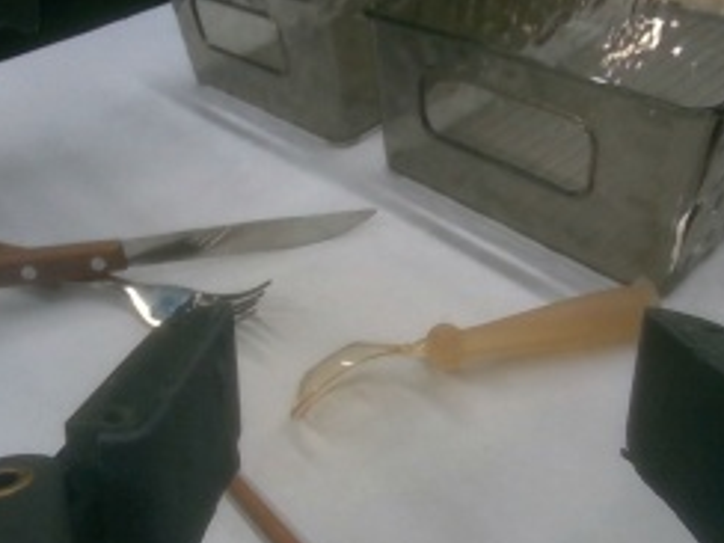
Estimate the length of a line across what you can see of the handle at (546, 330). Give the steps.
Physical size ~ 7.6 cm
Edge pixels: (425, 357), (645, 308)
Size in pixels = sqrt((645 - 425)**2 + (357 - 308)**2) = 225 px
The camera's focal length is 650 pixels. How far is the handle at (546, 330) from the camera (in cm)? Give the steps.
Depth = focal length * physical size / size in pixels = 650 * 7.6 / 225 = 22.0 cm
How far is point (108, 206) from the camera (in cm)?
32.2
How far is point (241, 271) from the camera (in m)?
0.27
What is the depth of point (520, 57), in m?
0.22
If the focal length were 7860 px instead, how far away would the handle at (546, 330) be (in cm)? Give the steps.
Depth = focal length * physical size / size in pixels = 7860 * 7.6 / 225 = 265.5 cm
